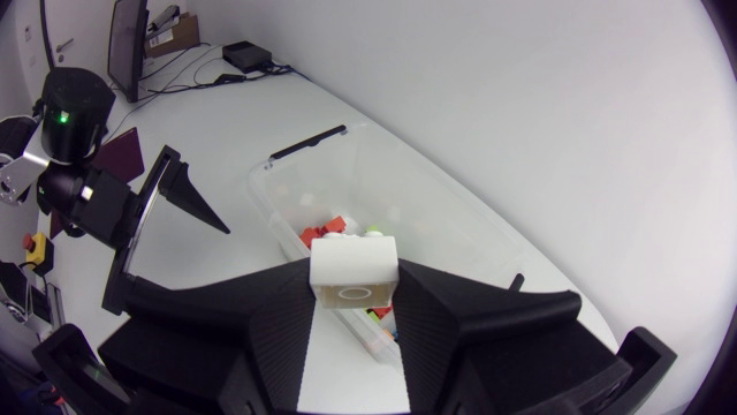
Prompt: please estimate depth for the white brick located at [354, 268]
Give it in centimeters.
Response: About 8.7 centimeters

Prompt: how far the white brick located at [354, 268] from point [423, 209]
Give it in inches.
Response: About 10.2 inches

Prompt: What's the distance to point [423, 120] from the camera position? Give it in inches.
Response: About 22.7 inches

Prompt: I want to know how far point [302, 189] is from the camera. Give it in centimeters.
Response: About 33.6 centimeters

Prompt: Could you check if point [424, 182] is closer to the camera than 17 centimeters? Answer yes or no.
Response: No

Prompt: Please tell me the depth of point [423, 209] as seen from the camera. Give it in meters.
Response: About 0.331 meters

